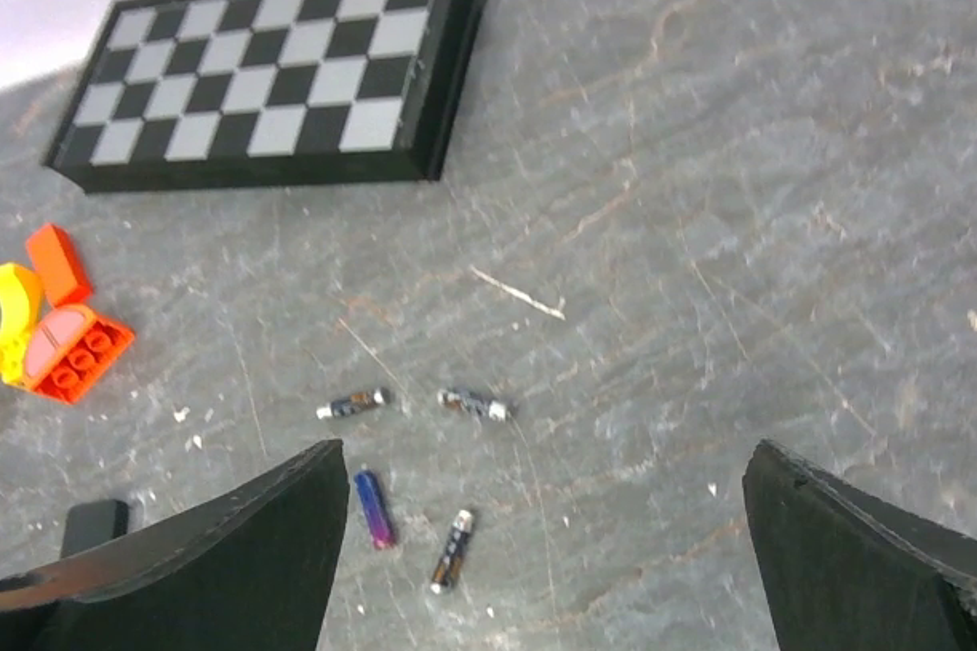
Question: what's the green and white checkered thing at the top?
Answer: it's black and white, not green, and looks like a chessboard.

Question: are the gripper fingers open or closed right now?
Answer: they're open, with a wide gap between them.

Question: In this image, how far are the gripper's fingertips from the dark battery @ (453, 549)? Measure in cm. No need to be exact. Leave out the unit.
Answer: 21

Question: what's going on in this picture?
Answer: a gripper's two dark fingers are over a grey marbled surface with some small batteries, a few toy bricks and a black and white checkered board on it.

